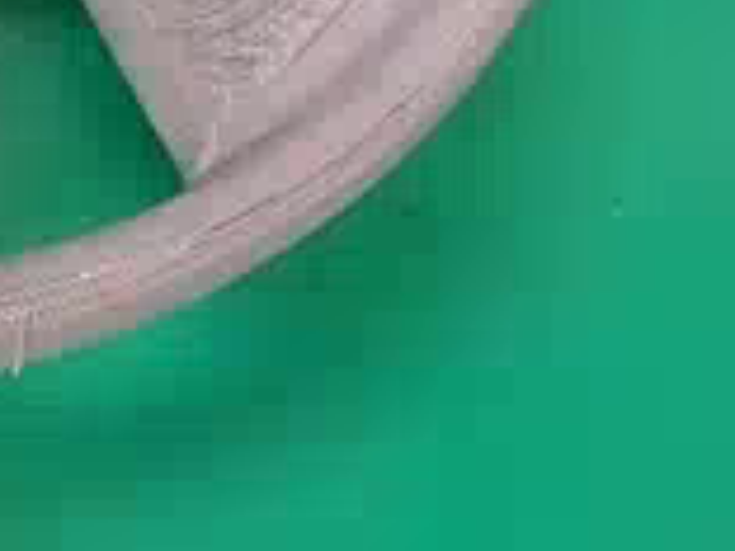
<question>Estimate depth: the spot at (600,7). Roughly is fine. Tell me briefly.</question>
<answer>That's 13in.</answer>
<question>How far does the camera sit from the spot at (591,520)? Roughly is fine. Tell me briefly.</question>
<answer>That's 12in.</answer>
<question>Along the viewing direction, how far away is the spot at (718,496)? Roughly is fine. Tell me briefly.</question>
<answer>Looks like 13in.</answer>
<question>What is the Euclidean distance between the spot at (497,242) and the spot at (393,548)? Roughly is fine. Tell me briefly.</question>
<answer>approx 4in</answer>
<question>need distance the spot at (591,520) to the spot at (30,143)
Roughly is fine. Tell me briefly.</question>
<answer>About 8in apart.</answer>
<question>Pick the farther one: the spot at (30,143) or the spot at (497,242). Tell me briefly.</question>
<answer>the spot at (497,242)</answer>
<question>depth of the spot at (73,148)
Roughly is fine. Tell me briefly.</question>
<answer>Looks like 11in.</answer>
